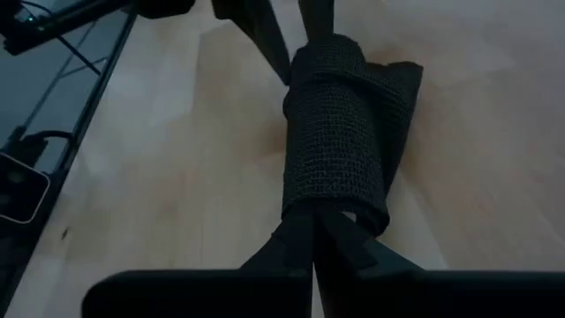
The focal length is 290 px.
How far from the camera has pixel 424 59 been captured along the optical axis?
0.622ft

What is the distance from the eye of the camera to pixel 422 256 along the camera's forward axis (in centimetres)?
11.9

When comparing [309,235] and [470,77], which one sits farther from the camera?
[470,77]

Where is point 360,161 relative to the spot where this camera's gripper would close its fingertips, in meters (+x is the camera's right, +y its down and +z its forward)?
(0.018, -0.018, 0.000)

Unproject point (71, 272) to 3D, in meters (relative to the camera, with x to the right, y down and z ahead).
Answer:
(-0.133, 0.069, 0.176)

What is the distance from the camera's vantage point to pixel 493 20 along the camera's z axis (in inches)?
7.49

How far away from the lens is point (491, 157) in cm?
13.6

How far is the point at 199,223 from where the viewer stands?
167 mm

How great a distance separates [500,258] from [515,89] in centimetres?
9.7

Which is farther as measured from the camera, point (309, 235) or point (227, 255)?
point (227, 255)

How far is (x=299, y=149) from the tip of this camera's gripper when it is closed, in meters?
0.025

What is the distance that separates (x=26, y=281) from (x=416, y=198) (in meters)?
0.242

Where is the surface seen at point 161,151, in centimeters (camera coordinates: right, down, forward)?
(-9.6, -0.7, 22.2)

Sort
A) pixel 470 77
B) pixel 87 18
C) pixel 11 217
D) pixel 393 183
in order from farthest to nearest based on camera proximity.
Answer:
pixel 87 18 > pixel 11 217 > pixel 470 77 > pixel 393 183

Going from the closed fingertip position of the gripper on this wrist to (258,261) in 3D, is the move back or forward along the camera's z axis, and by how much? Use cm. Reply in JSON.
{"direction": "back", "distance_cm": 4.9}

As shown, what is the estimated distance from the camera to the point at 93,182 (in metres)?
0.226

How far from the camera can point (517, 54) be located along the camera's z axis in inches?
6.58

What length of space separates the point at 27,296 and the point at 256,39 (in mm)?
209

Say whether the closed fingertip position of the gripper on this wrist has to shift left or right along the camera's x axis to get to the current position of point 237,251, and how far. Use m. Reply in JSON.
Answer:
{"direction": "left", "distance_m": 0.035}

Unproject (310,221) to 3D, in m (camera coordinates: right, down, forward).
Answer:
(0.007, 0.017, 0.082)

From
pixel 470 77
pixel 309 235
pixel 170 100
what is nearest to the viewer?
pixel 309 235

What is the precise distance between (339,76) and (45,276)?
0.710ft

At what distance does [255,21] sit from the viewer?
0.153m

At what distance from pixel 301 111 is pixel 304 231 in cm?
6.8

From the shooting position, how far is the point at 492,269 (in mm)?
109

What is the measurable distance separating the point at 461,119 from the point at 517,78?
0.042 metres

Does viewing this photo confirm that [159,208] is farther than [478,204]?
Yes
